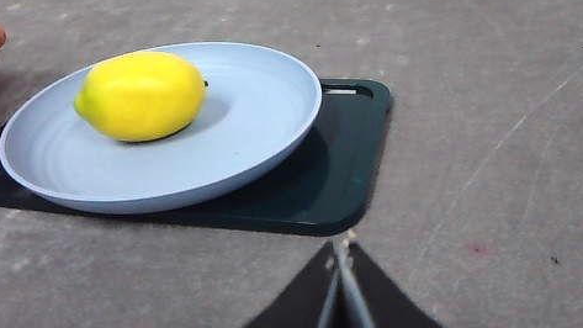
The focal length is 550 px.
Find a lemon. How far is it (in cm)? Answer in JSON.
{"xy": [139, 95], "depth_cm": 33.5}
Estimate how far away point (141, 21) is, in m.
0.569
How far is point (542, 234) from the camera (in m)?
0.288
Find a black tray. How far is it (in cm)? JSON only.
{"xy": [314, 194], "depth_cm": 31.8}
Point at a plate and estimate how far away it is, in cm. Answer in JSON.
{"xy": [263, 100], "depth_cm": 39.3}
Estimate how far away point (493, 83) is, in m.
0.419
